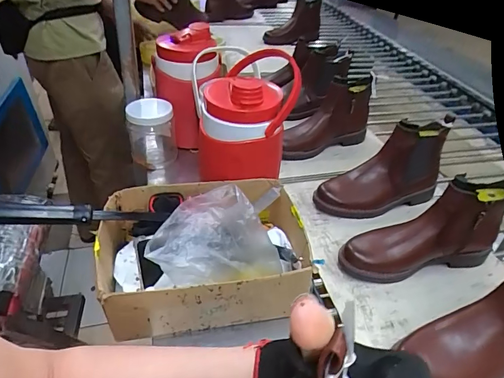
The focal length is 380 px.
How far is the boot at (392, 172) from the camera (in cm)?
75.7
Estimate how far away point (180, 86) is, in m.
0.768
